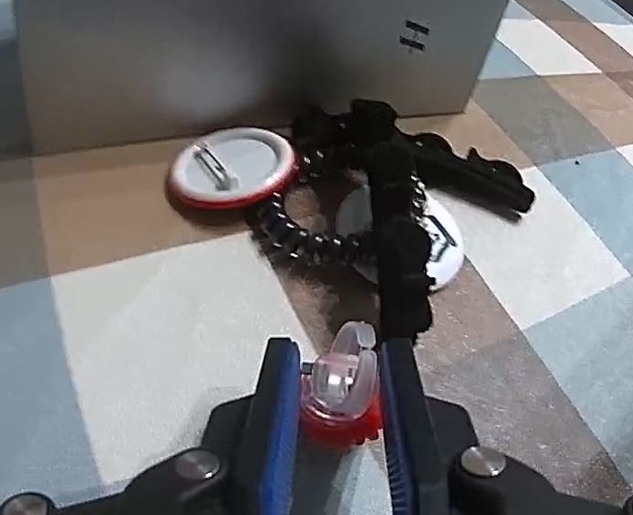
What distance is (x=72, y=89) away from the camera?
163mm

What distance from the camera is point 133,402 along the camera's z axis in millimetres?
132

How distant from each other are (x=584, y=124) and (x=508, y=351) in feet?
0.519

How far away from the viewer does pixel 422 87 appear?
8.62 inches

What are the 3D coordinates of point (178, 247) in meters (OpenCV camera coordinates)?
(-0.041, -0.003, 0.165)

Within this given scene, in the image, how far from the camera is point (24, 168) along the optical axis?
6.83 inches

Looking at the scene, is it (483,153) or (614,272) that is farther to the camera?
(483,153)

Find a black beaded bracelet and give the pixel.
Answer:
(301, 245)

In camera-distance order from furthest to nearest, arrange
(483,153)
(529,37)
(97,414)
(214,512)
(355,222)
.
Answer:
(529,37), (483,153), (355,222), (97,414), (214,512)

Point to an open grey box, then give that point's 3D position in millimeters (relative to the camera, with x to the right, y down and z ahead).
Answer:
[246,50], at (-24, -68, 177)

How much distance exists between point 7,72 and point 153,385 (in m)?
0.159

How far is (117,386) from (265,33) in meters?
0.118

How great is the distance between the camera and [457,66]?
0.216 m

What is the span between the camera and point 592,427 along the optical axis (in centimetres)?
14.8

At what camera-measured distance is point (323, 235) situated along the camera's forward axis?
164mm

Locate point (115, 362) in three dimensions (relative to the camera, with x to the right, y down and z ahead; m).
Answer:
(-0.052, 0.027, 0.138)

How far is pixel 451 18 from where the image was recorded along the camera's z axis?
19.6cm

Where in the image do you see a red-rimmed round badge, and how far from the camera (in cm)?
(232, 170), 17.9 cm

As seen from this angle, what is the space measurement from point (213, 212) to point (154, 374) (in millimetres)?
59

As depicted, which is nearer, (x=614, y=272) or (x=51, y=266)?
(x=51, y=266)
